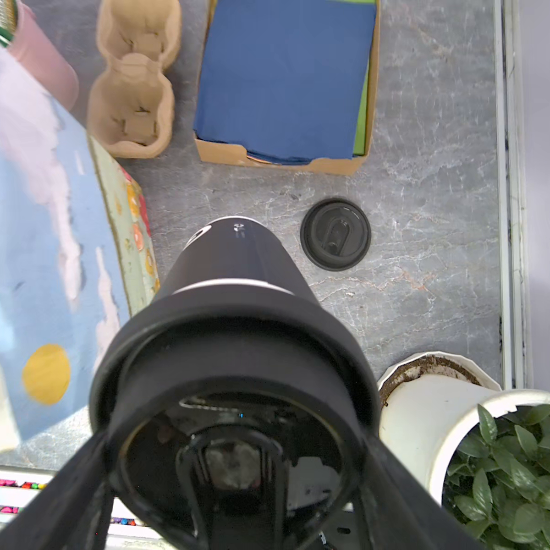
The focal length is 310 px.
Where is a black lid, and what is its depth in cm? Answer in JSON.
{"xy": [334, 230], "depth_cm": 39.2}
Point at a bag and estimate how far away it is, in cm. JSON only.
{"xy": [10, 224], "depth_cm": 15.9}
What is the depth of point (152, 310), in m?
0.074
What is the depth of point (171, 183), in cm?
42.4
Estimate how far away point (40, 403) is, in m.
0.158
